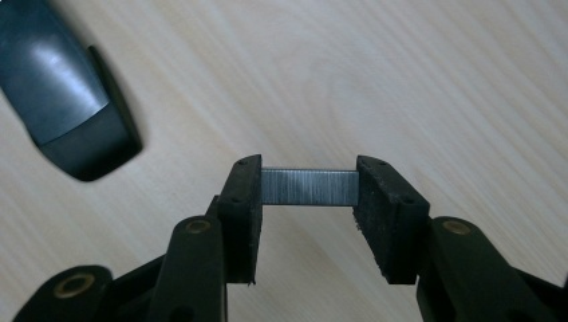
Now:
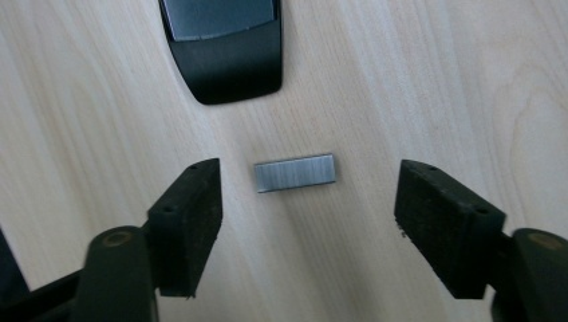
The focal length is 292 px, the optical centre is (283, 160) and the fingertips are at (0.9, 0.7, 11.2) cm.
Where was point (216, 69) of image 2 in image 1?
[82, 153]
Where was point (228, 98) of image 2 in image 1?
[103, 170]
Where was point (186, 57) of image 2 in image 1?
[57, 153]
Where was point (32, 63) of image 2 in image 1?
out of view
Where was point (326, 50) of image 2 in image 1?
[166, 106]
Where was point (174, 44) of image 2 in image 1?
[43, 148]
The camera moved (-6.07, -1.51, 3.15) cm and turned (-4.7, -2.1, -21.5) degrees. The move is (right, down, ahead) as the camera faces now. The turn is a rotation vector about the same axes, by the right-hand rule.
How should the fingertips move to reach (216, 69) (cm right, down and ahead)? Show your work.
In image 1: (82, 153)
Lens distortion: small
Corrected for the turn = (82, 153) rotated by (4.7, 2.1, 21.5) degrees = (115, 59)
Shift in x = 115 − 216 = -101 px
Pixels from centre = 115 − 283 = -168 px
Depth = (focal length × move right − pixels from centre × move ahead) ÷ shift = (292 × (-6.07) − (-168) × 3.15) ÷ (-101) = (-1772.44 − (-529.2)) ÷ (-101) = -1243.24 ÷ (-101) = 12.3 cm
Right of the camera = (x − centre x) × depth ÷ focal length = (216 − 283) × 12.3 ÷ 292 = -2.8 cm
Down from the camera = (y − centre y) × depth ÷ focal length = (69 − 160) × 12.3 ÷ 292 = -3.8 cm
Offset = (right, down, depth) − fingertips = (-2.8, -3.8, 12.3) − (0.9, 0.7, 11.2) = (-3.7, -4.5, 1.1) cm
Between the fingers? no
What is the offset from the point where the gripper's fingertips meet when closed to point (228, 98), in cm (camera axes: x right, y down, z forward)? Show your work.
In image 1: (103, 170)
Lens distortion: small
Corrected for the turn = (103, 170) rotated by (4.7, 2.1, 21.5) degrees = (129, 83)
Shift in x = 129 − 228 = -99 px
Pixels from centre = 129 − 283 = -154 px
Depth = (focal length × move right − pixels from centre × move ahead) ÷ shift = (292 × (-6.07) − (-154) × 3.15) ÷ (-99) = (-1772.44 − (-485.1)) ÷ (-99) = -1287.34 ÷ (-99) = 13.0 cm
Right of the camera = (x − centre x) × depth ÷ focal length = (228 − 283) × 13.0 ÷ 292 = -2.4 cm
Down from the camera = (y − centre y) × depth ÷ focal length = (98 − 160) × 13.0 ÷ 292 = -2.8 cm
Offset = (right, down, depth) − fingertips = (-2.4, -2.8, 13.0) − (0.9, 0.7, 11.2) = (-3.3, -3.5, 1.8) cm
Between the fingers? no
